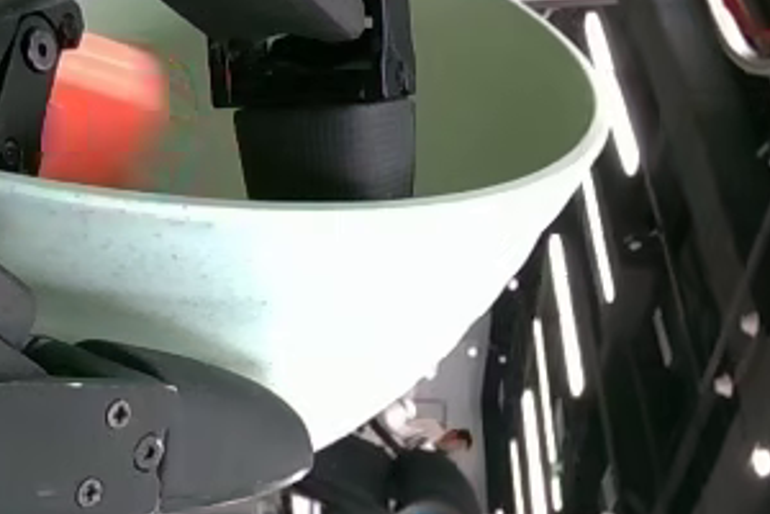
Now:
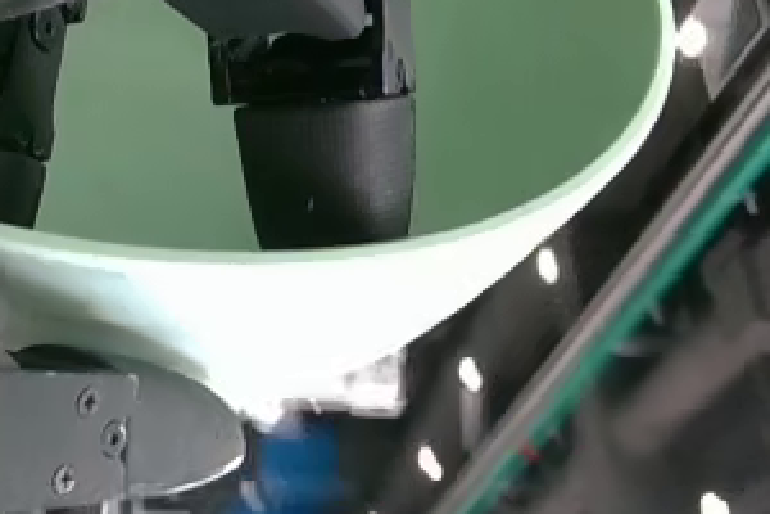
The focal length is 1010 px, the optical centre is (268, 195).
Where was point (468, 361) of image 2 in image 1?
out of view
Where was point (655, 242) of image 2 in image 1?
out of view
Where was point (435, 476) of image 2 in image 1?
out of view
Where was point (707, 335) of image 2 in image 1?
out of view
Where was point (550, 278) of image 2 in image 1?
out of view
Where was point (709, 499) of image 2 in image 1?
out of view
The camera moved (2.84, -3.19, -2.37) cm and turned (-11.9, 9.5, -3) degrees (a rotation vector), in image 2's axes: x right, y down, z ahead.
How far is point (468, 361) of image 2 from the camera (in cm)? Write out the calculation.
Match in image 1: out of view, so can't triangulate
Depth ≈ 662.1 cm
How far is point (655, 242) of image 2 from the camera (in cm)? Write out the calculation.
Match in image 1: out of view, so can't triangulate
Depth ≈ 425.9 cm
